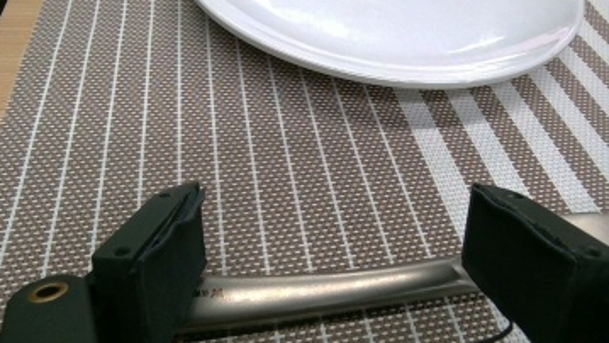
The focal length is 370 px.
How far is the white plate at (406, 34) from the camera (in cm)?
15.7
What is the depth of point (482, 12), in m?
0.189
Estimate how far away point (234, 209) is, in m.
0.121
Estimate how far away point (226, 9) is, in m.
0.148
